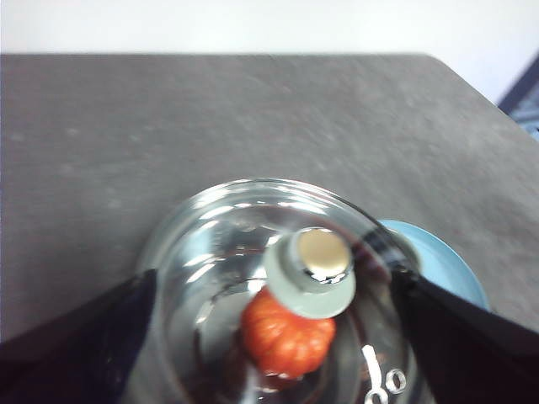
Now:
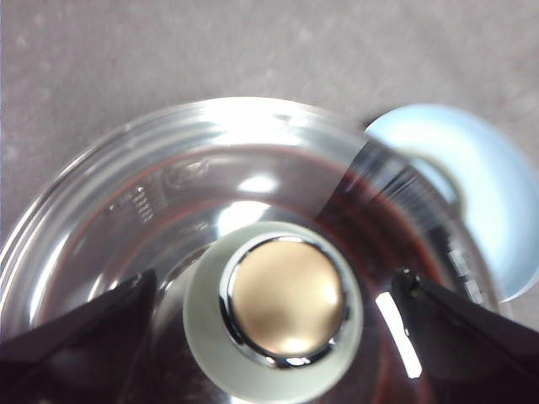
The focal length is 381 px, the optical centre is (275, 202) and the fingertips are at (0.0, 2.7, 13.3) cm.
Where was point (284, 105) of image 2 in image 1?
[317, 189]
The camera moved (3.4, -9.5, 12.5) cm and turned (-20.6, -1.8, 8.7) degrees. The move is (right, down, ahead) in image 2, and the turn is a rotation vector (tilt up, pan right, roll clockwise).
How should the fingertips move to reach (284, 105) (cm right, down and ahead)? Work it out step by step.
Match in image 1: (317, 189)
Lens distortion: small
Without the rotation = (317, 189) rotated by (20.6, 1.8, -8.7) degrees = (320, 36)
Disparity in y = 36 − 105 = -69 px
Pixels from centre = 36 − 202 = -166 px
Depth = (focal length × move down − pixels from centre × move ahead) ÷ disparity = (381 × (-9.5) − (-166) × 12.5) ÷ (-69) = (-3619.5 − (-2075)) ÷ (-69) = -1544.5 ÷ (-69) = 22.4 cm
Right of the camera = (x − centre x) × depth ÷ focal length = (284 − 275) × 22.4 ÷ 381 = 0.5 cm
Down from the camera = (y − centre y) × depth ÷ focal length = (105 − 202) × 22.4 ÷ 381 = -5.7 cm
Offset = (right, down, depth) − fingertips = (0.5, -5.7, 22.4) − (0.0, 2.7, 13.3) = (0.5, -8.4, 9.1) cm
Between the fingers? no
